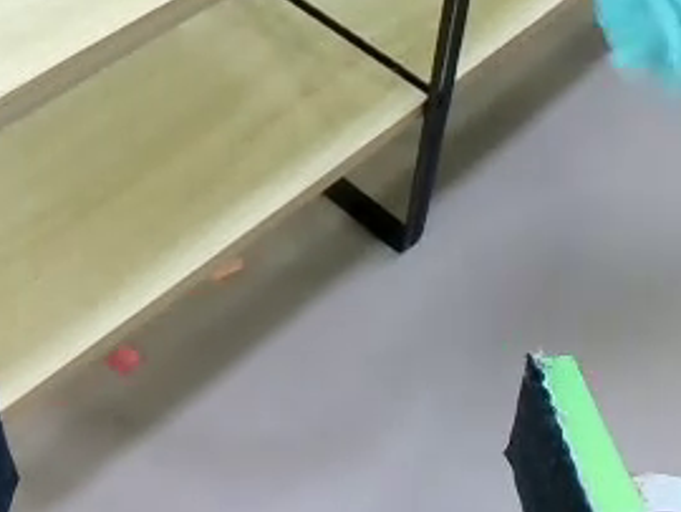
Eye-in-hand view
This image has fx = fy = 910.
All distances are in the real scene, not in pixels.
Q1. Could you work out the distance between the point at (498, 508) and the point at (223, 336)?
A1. 22.2 centimeters

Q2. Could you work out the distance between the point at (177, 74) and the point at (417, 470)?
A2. 29.7 centimeters

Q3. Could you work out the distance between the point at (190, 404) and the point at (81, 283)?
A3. 16.7 centimeters

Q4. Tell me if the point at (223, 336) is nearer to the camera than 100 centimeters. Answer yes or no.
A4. Yes

